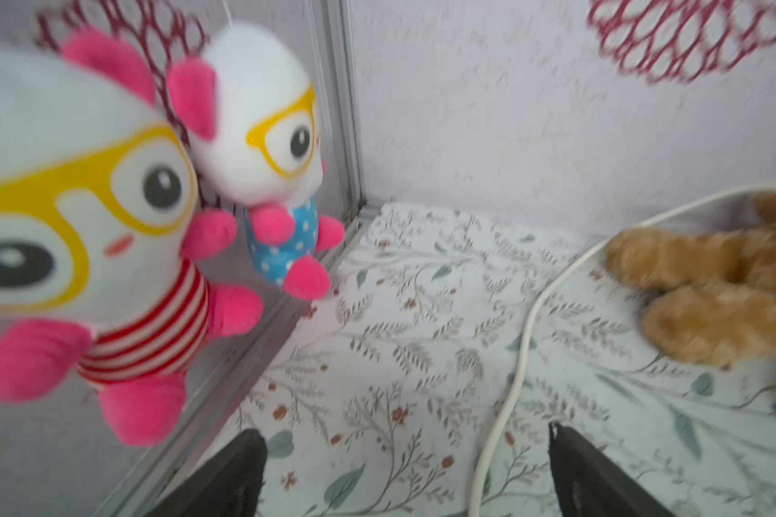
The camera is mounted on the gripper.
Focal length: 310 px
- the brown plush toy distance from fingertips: 34.7 centimetres
